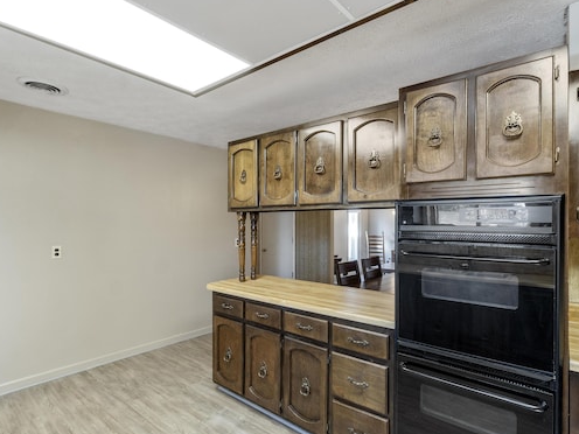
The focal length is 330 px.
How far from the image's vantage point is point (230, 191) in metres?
3.05

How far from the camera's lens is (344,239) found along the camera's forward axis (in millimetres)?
5812

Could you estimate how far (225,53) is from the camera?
1.97 meters

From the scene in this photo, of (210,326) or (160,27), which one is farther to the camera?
(210,326)

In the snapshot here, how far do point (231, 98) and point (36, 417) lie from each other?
2.90 m

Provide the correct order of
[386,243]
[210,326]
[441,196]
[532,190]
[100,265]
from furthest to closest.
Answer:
[386,243] → [210,326] → [100,265] → [441,196] → [532,190]

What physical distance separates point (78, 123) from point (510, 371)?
3972mm

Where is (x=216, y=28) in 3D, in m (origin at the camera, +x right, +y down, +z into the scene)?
(-0.37, -0.96, 1.70)

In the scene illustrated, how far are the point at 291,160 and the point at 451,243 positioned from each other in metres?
1.36

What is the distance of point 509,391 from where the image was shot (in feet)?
4.63

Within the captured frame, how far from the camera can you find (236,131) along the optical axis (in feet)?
12.4

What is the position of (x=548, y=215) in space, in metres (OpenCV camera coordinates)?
(1.06, -0.01, 1.31)

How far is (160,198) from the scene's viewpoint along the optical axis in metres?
4.02

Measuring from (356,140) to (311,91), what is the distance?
2.38 feet

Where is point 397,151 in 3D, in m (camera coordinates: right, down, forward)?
(0.65, -0.39, 1.94)

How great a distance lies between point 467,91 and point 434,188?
480 millimetres

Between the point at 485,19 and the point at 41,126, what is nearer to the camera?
the point at 485,19

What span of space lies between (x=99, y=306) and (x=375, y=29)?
357 centimetres

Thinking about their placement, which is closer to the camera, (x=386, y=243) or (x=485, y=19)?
(x=485, y=19)

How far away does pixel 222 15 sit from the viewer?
1.60 m

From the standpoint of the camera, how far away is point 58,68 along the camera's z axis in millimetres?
2230

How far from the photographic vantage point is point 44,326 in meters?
3.16

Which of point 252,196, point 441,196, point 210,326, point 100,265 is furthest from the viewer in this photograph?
point 210,326
